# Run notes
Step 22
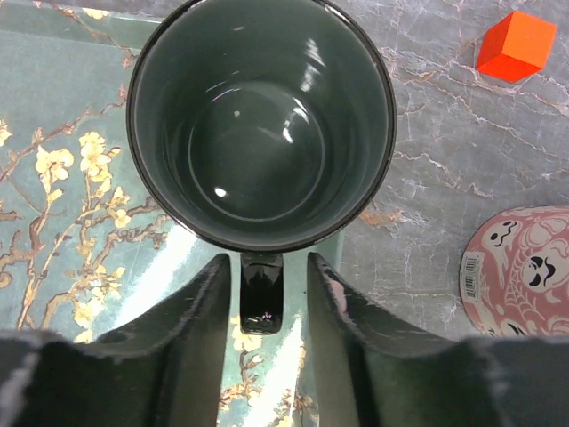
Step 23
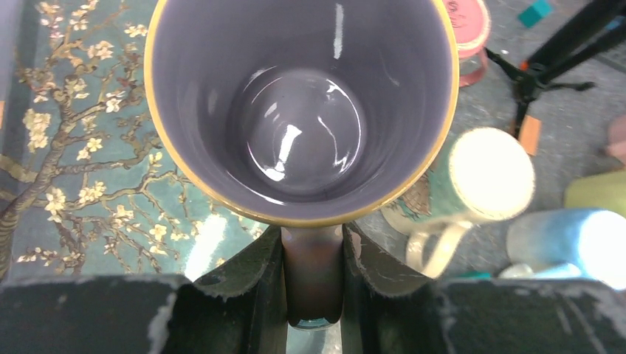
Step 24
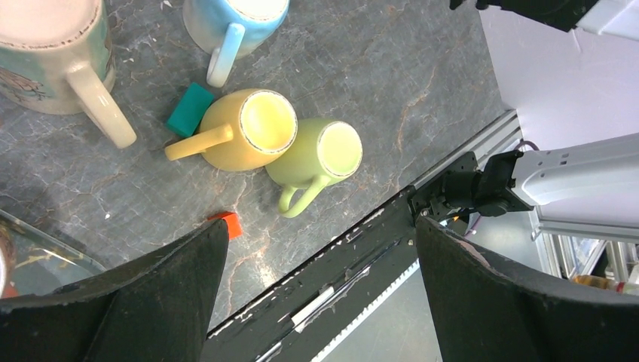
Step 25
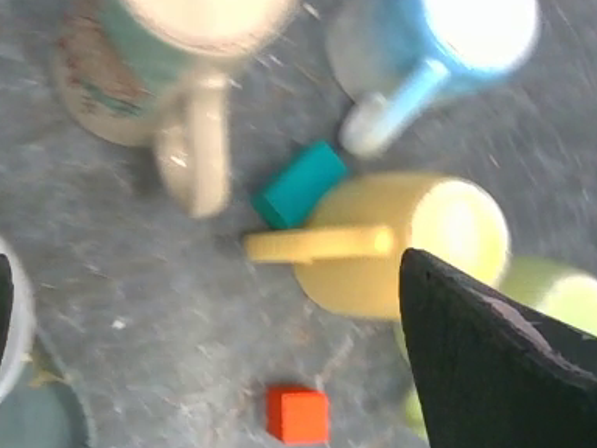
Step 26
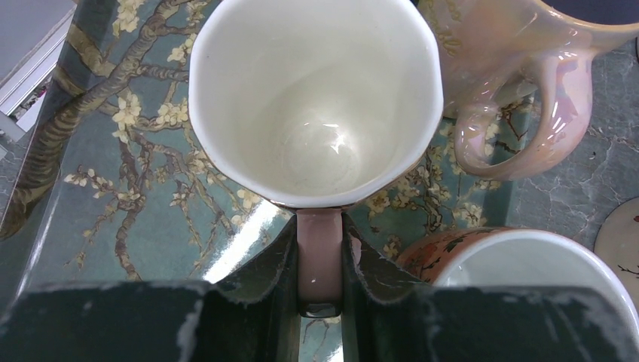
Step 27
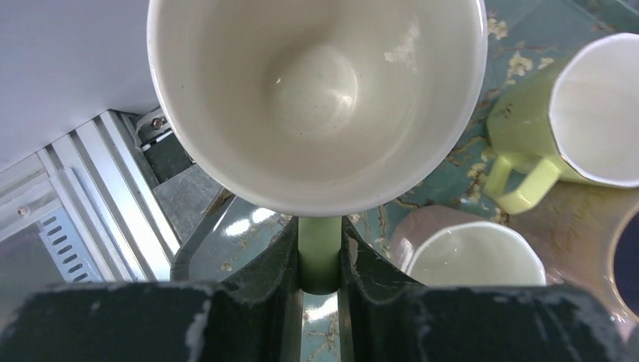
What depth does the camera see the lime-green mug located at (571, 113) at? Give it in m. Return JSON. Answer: {"value_m": 0.188}
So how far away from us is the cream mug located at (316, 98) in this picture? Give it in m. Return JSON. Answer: {"value_m": 0.131}
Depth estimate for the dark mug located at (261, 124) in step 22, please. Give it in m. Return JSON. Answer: {"value_m": 0.165}
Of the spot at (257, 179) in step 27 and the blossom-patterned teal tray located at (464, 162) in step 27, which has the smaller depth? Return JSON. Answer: {"value": "spot at (257, 179) in step 27"}
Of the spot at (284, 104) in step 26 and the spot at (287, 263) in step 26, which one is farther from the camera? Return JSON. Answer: {"value": "spot at (284, 104) in step 26"}
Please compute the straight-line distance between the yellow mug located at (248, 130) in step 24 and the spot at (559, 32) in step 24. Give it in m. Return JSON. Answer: {"value_m": 0.631}
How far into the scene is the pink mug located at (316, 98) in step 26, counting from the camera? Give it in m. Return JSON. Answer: {"value_m": 0.152}
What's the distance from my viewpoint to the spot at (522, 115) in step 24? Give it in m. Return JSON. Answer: {"value_m": 0.720}
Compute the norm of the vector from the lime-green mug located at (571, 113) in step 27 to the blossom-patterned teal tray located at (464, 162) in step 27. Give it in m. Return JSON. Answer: {"value_m": 0.109}
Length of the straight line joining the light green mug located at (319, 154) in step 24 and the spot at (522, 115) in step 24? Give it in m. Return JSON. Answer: {"value_m": 0.614}
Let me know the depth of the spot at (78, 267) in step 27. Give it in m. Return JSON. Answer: {"value_m": 0.330}
